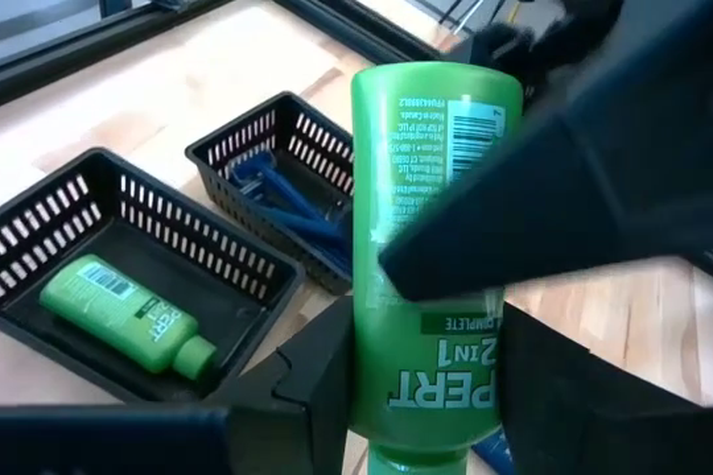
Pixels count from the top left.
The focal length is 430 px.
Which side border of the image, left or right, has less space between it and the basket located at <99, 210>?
left
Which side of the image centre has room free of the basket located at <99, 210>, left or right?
right
